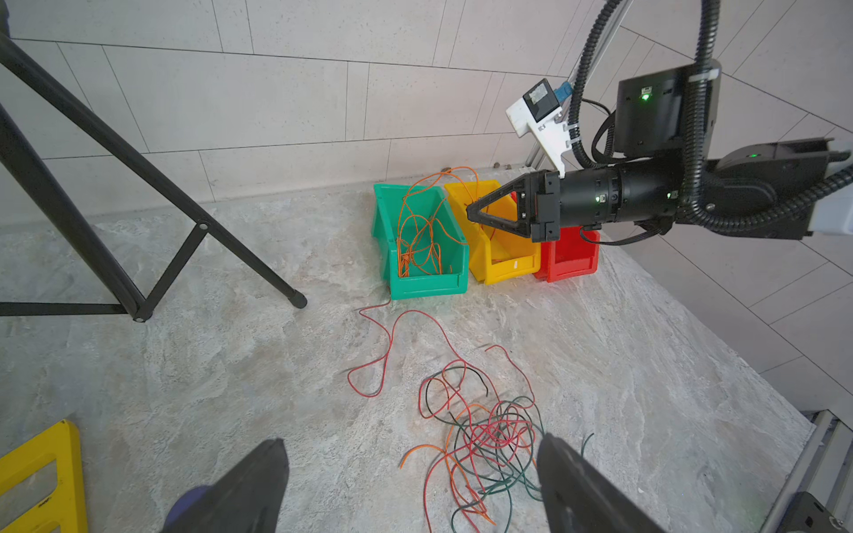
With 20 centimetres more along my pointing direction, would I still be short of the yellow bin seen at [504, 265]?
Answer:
Yes
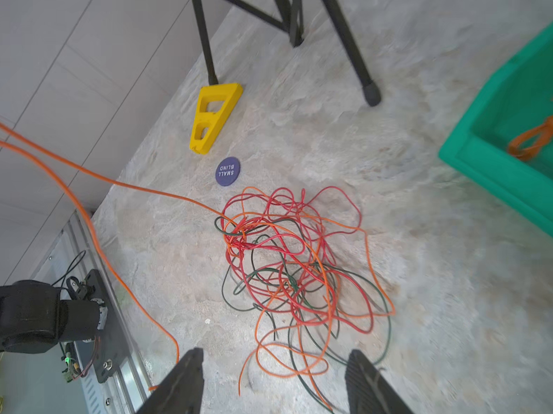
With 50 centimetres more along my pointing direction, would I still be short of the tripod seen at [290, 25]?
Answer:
No
